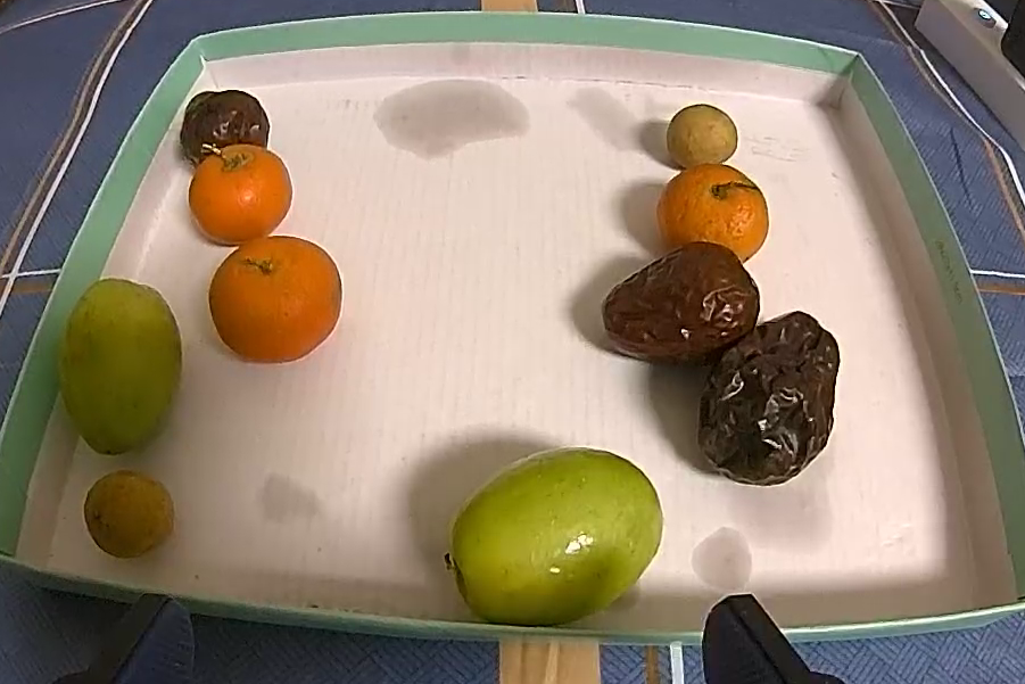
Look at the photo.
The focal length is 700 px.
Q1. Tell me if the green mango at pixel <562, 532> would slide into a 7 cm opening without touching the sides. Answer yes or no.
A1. yes

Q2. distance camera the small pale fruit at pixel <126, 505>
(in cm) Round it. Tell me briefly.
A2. The depth is 17 cm.

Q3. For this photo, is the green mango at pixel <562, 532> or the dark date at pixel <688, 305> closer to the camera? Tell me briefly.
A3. Going with the green mango.

